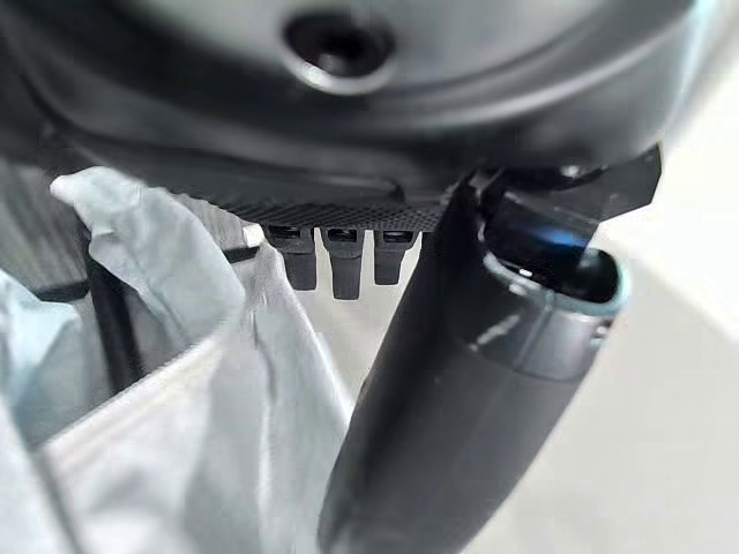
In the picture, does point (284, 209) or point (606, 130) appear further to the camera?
point (284, 209)

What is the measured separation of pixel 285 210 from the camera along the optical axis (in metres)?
0.08

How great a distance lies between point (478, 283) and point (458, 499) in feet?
0.13

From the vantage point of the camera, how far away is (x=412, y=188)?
6.7 centimetres

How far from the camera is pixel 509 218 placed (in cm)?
5.5

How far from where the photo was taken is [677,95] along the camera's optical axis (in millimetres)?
53

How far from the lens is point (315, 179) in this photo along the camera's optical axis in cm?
6.2

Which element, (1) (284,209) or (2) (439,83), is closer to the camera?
(2) (439,83)

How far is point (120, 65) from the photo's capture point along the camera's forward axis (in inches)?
1.80

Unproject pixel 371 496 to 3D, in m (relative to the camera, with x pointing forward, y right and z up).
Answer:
(0.066, -0.003, -0.039)

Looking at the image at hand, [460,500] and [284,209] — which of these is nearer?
[460,500]

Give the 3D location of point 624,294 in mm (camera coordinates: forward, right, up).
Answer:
(58, 39, -1)

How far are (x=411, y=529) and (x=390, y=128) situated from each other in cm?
6.9

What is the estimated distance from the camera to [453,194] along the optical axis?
0.07 metres

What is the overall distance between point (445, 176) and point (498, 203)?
0.01 metres

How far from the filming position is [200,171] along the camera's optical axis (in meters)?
0.06

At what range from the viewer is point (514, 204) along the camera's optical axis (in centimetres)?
5.4

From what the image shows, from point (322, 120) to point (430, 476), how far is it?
0.196ft

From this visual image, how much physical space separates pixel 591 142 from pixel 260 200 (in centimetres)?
6.0

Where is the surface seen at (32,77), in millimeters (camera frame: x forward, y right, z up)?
(47, -49, 30)

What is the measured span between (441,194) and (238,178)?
1.50 inches
